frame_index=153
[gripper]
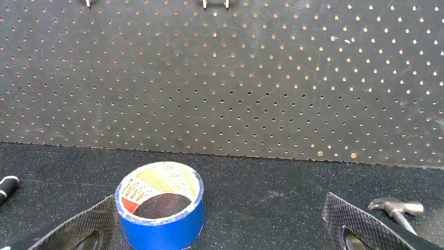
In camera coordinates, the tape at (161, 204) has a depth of 11.1 inches.
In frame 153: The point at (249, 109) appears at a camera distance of 13.0 inches.
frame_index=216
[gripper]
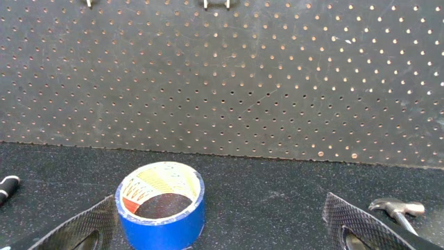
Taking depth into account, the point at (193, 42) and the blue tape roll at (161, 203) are 8.4 inches apart.
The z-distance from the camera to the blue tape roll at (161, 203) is 11.2 inches.
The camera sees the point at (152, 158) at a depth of 14.1 inches.
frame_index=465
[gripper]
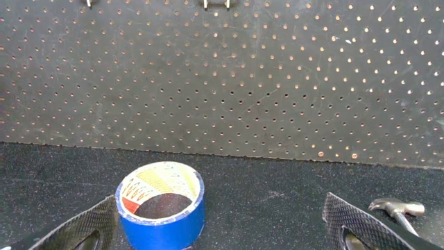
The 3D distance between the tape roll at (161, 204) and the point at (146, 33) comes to 8.8 inches.
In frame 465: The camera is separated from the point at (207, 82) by 12.6 inches.
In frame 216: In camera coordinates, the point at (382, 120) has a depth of 12.7 inches.
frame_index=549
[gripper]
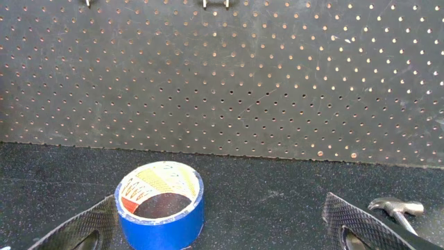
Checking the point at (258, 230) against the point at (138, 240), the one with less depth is the point at (138, 240).
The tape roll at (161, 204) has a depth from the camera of 11.1 inches.
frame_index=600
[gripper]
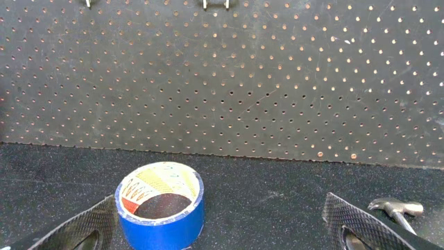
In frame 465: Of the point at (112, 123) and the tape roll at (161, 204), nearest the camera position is the tape roll at (161, 204).
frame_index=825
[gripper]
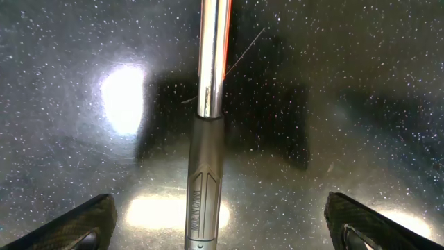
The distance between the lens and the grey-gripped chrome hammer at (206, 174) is 3.9 inches.
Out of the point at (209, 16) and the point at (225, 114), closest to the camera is the point at (209, 16).
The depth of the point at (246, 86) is 3.8 inches.
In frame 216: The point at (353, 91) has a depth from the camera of 12.2 inches.
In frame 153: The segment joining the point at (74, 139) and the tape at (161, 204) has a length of 8.1 inches.
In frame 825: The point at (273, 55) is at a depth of 3.6 inches.
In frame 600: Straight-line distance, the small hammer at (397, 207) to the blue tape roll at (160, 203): 11.3 inches.
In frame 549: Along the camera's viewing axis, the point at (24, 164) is 13.3 inches out.
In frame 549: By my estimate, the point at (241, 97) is 12.8 inches from the camera.
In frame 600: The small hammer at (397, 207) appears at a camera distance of 10.6 inches.
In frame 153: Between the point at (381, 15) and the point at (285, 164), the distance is 9.0 inches.
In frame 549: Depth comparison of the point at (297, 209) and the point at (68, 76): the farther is the point at (68, 76).
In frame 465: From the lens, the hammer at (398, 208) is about 10.5 inches away.
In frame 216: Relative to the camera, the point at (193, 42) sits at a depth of 11.9 inches.
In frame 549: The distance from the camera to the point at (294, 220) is 10.4 inches.
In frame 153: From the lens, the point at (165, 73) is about 12.6 inches away.
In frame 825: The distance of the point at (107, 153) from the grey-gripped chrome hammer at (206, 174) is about 2.0 inches.
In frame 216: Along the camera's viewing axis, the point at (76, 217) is 3.0 inches out.
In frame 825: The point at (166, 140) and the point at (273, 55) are 2.4 inches apart.
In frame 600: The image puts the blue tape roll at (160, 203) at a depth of 11.2 inches.
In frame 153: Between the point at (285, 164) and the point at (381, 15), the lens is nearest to the point at (381, 15).
